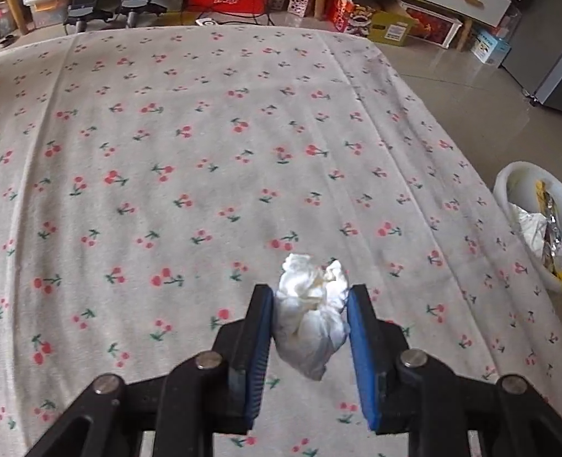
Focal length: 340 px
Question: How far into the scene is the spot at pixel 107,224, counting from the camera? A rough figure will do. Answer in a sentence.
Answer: The distance between the lens and the spot at pixel 107,224 is 0.20 metres.

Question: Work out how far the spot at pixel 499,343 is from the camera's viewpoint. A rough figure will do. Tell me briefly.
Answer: The depth of the spot at pixel 499,343 is 0.20 metres.

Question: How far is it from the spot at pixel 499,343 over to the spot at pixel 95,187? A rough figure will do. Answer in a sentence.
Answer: The vector from the spot at pixel 499,343 to the spot at pixel 95,187 has a length of 0.31 metres.

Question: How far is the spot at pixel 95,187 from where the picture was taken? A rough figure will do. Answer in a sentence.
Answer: From the viewpoint of this photo, the spot at pixel 95,187 is 0.21 metres away.

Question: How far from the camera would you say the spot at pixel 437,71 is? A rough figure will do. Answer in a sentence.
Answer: Along the camera's viewing axis, the spot at pixel 437,71 is 1.10 metres out.

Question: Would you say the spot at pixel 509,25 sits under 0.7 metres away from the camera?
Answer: no

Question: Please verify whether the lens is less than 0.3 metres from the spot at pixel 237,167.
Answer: yes

